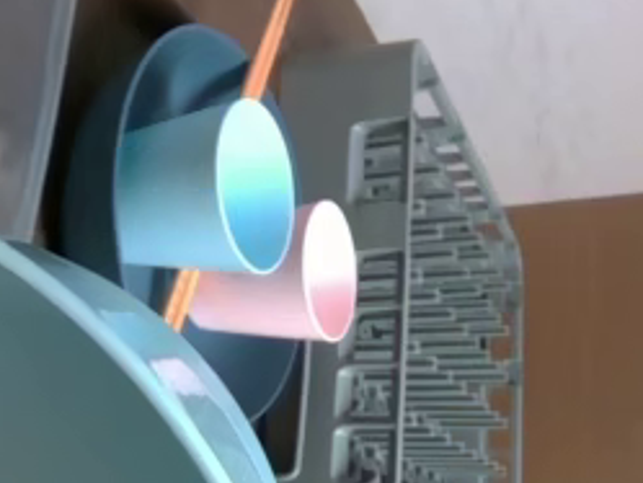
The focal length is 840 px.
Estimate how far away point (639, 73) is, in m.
0.863
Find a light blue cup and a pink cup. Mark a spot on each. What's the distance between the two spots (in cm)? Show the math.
Light blue cup: at (205, 166), depth ≈ 34.1 cm
Pink cup: at (290, 303), depth ≈ 43.1 cm
Gap across the image ≈ 6.0 cm
Depth gap = 43.1 − 34.1 = 9.0 cm
Straight-line distance = √(gap across the image² + depth gap²) = √(6.0² + 9.0²) = 10.8 cm
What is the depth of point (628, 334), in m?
1.078
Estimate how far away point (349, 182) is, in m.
0.582
